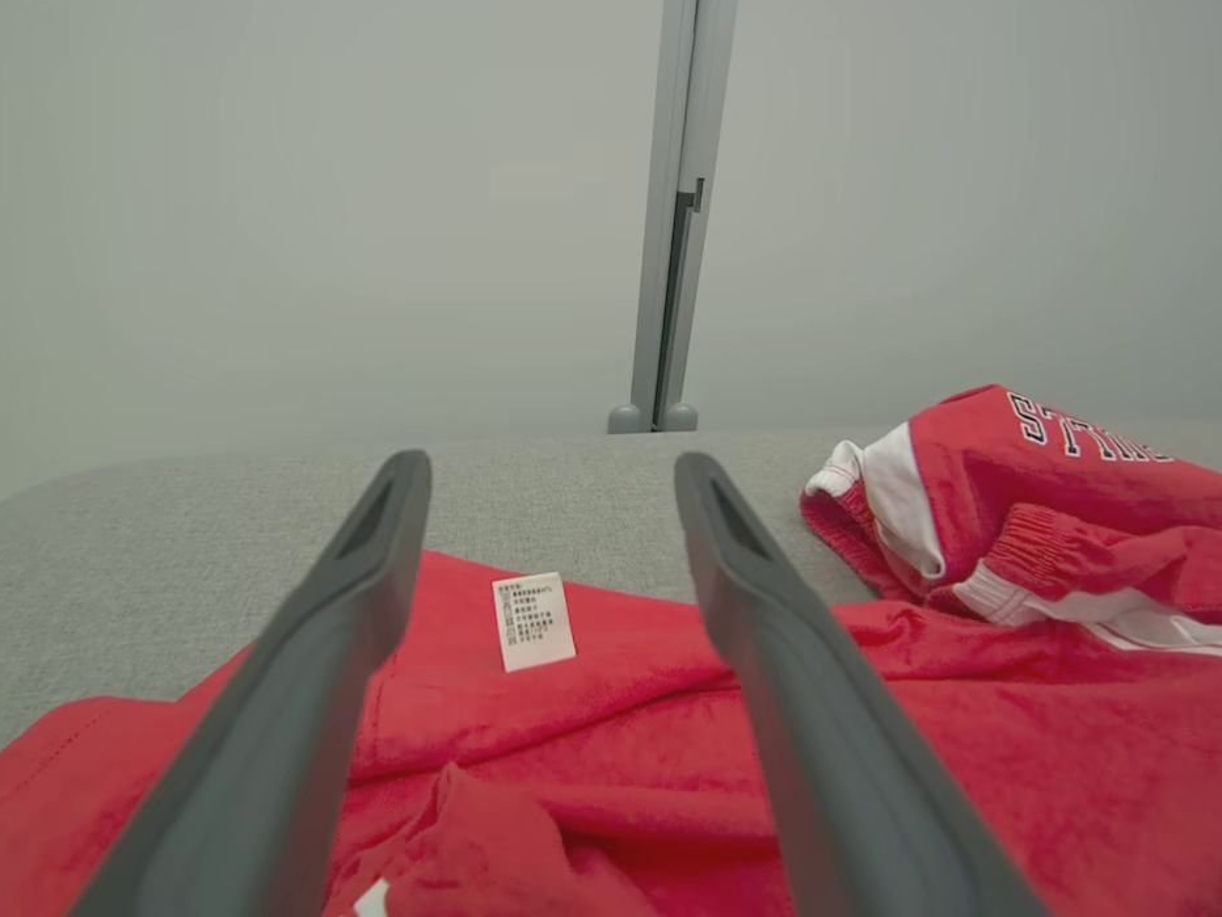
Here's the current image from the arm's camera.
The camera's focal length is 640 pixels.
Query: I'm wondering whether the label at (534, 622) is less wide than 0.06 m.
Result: Yes.
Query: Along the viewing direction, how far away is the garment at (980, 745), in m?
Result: About 0.190 m.
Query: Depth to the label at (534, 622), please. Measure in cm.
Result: About 23.1 cm.
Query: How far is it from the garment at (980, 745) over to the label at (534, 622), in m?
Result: About 0.146 m.
